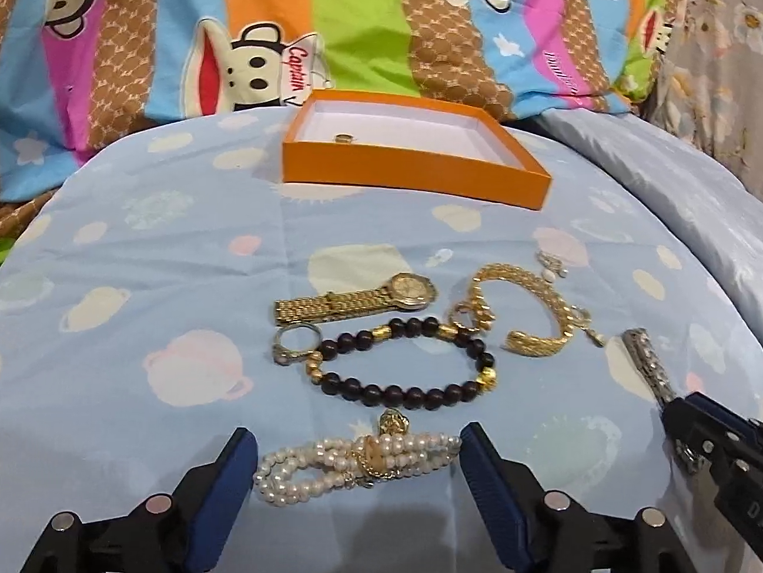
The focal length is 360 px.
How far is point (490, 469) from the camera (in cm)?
9.0
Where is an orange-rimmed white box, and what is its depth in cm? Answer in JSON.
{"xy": [395, 131], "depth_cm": 34.2}
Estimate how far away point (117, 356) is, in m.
0.14
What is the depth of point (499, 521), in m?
0.08
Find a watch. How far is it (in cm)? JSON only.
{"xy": [405, 290], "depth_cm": 17.6}
